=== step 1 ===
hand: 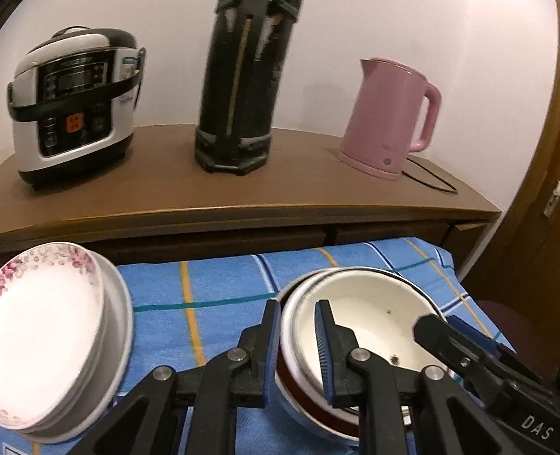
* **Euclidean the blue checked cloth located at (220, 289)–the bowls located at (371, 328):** 13.4 cm
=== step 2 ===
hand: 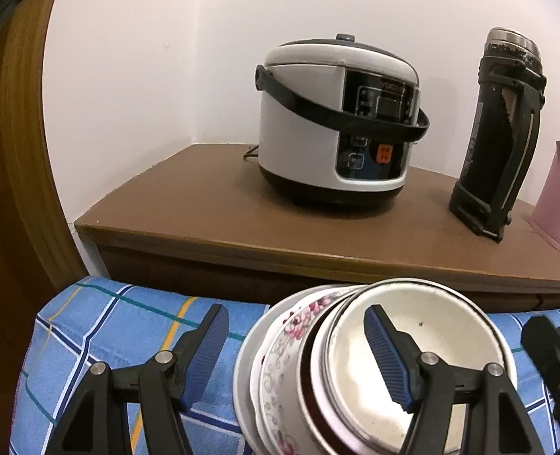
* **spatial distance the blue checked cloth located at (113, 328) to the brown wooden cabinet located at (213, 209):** 17.5 cm
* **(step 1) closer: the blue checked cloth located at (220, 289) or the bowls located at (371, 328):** The bowls
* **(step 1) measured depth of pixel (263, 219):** 26.8 cm
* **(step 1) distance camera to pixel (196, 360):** 15.1 cm
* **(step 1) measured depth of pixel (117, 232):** 20.9 cm
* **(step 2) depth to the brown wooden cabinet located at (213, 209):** 28.5 cm
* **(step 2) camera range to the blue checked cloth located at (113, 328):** 17.6 cm
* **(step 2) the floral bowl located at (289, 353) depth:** 15.3 cm
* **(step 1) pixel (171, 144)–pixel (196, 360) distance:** 36.8 cm
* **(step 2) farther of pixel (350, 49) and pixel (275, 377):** Pixel (350, 49)
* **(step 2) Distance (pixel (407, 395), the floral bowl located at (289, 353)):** 10.9 cm
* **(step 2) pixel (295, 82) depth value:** 21.6 cm
